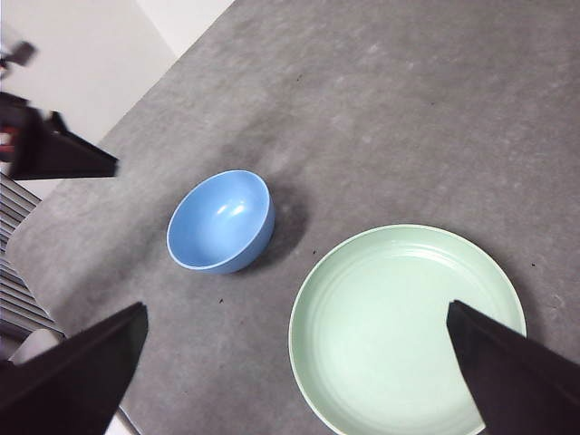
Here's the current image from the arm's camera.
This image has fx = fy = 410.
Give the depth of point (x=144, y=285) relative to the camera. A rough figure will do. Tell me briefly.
Approximately 53 cm.
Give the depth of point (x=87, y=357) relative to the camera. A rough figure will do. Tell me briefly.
Approximately 9 cm.
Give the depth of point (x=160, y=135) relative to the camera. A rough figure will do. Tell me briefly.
Approximately 72 cm.
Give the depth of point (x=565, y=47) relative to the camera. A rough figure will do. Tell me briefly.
Approximately 48 cm.
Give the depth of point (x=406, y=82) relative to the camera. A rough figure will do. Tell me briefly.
Approximately 55 cm.
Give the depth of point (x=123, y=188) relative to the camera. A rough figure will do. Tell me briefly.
Approximately 67 cm.
